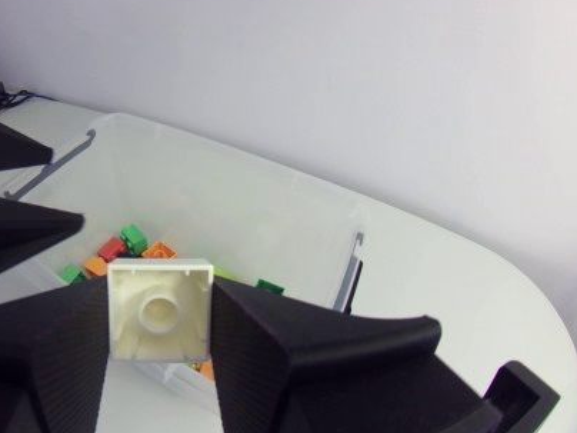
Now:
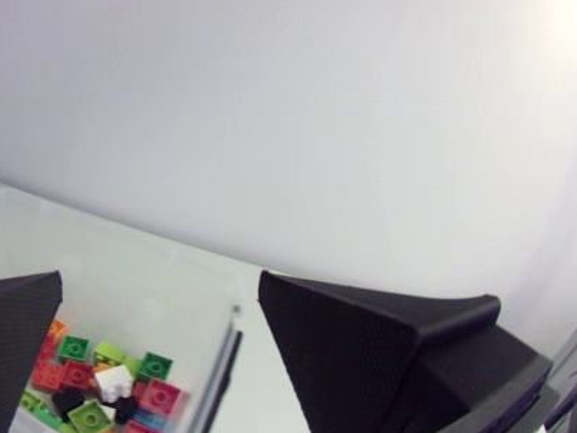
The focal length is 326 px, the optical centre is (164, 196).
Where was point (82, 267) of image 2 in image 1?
[197, 191]
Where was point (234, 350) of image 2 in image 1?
[356, 280]
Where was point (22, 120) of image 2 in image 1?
[118, 48]
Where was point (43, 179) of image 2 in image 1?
[145, 104]
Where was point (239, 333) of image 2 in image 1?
[360, 262]
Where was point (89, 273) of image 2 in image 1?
[205, 197]
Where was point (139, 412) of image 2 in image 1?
hidden
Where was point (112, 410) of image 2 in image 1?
hidden
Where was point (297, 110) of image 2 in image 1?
[405, 34]
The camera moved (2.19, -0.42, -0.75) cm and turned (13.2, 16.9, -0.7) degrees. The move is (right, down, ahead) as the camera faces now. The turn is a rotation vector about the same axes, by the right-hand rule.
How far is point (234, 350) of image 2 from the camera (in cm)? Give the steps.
Same point in image 1: (356, 280)
Lens distortion: too large to triangulate
Depth ≈ 20.9 cm
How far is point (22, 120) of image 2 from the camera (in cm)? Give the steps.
Same point in image 1: (118, 48)
Lens distortion: too large to triangulate
Depth ≈ 60.6 cm
